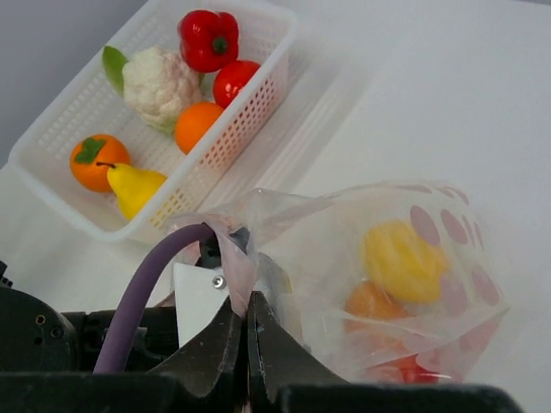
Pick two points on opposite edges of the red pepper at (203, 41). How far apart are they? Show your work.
Actual span ≈ 7.1 cm
Edges: (181, 41), (238, 41)
Span in the image = 238 - 181 = 57 px
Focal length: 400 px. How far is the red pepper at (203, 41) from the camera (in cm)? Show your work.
Depth = focal length · actual span / span in the image = 400 · 7.1 / 57 = 49.8 cm
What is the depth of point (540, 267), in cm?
35.9
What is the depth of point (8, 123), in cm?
73.9
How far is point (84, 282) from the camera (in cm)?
52.2
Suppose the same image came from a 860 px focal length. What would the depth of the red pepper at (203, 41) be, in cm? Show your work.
Depth = focal length · actual span / span in the image = 860 · 7.1 / 57 = 107.1 cm
